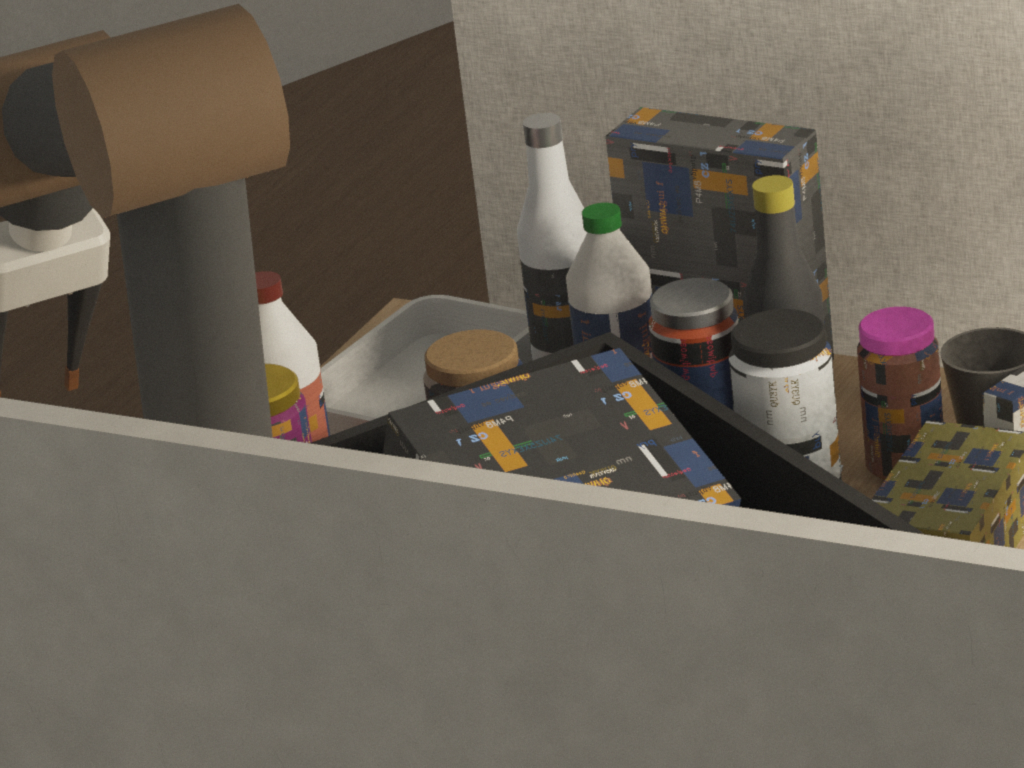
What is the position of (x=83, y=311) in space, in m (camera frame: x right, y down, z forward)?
(-0.315, -0.053, 2.683)

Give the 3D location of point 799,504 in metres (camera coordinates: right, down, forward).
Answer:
(0.202, 0.085, 2.570)

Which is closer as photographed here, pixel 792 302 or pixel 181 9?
pixel 792 302

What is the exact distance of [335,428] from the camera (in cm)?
289.5

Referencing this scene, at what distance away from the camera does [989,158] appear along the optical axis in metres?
3.028

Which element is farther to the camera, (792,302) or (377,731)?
(792,302)

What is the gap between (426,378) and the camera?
2.816 metres

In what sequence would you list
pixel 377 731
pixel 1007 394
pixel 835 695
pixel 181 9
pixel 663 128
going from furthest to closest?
pixel 181 9 > pixel 663 128 > pixel 1007 394 > pixel 377 731 > pixel 835 695

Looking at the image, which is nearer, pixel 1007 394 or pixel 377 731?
pixel 377 731

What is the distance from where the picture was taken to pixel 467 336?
283.3 centimetres

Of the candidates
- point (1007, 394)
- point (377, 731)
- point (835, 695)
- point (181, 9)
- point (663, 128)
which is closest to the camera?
point (835, 695)

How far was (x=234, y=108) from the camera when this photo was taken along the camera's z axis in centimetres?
210.1

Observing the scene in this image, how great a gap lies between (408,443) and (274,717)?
1.504 feet

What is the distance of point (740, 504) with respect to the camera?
2.650 metres

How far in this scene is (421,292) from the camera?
5065mm

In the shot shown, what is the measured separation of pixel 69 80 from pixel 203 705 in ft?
1.230

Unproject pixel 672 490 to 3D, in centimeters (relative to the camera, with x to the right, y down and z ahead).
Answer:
(11.2, 7.4, 255.1)

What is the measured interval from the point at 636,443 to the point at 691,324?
8.07 inches

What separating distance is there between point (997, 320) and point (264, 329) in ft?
2.286

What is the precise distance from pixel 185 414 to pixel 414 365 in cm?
80.9

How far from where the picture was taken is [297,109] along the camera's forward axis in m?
5.692

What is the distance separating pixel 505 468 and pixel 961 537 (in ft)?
1.064

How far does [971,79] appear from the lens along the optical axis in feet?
9.846
